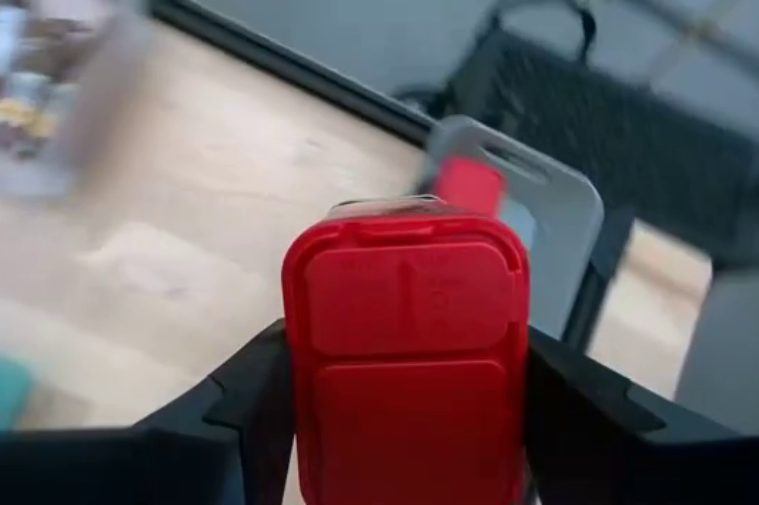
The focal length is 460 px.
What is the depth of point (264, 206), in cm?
38.2
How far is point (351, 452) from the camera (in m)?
0.090
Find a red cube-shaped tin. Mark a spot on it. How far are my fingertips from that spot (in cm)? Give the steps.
Where the fingertips would meet: at (409, 337), depth: about 10.9 cm
Red cube-shaped tin: at (407, 270), depth: about 8.5 cm
Forward = object depth - fingertip depth = 8.5 - 10.9 = -2.4 cm
Right of the fingertips: about -0.3 cm
Down from the fingertips: about -1.6 cm
Straight-line distance = sqrt(forward^2 + right^2 + down^2) = sqrt((-2.4)^2 + (-0.3)^2 + (-1.6)^2) = 2.9 cm
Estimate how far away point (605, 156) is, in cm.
74.5
